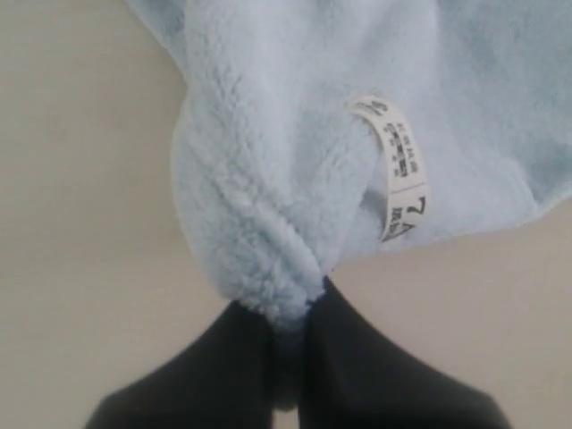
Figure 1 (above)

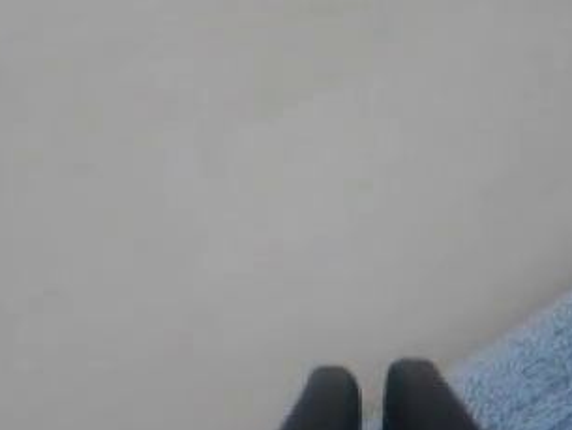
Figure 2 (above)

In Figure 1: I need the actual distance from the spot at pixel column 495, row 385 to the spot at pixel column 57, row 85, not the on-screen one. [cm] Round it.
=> Roughly 30 centimetres.
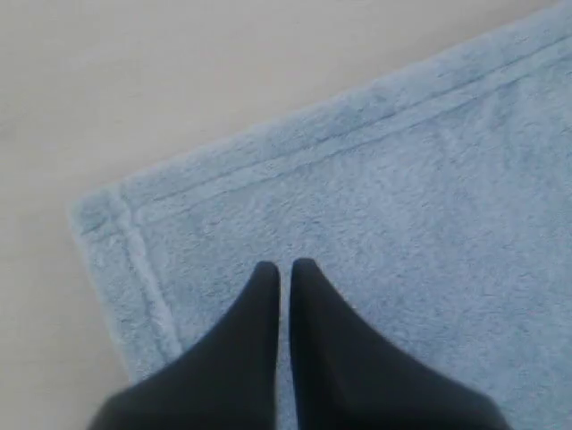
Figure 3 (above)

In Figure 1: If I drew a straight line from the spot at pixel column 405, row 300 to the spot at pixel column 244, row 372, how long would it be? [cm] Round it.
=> Roughly 21 centimetres.
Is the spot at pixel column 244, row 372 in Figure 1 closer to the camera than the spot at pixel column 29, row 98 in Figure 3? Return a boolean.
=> True
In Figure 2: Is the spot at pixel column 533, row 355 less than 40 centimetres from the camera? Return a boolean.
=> True
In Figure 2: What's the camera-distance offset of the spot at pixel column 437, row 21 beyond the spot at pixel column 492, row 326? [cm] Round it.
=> Roughly 4 centimetres.
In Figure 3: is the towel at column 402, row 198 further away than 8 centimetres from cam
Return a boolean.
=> True
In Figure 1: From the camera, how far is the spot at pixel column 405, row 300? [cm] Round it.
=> Roughly 26 centimetres.
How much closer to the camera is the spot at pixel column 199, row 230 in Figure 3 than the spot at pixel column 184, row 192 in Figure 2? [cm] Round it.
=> 9 centimetres.
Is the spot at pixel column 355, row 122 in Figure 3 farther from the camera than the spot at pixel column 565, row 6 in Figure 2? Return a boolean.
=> False
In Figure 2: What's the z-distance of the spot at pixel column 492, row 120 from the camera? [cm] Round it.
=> Roughly 25 centimetres.
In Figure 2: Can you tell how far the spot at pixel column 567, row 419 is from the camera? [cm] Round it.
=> Roughly 21 centimetres.
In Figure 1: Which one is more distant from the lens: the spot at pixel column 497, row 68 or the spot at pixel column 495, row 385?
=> The spot at pixel column 495, row 385.
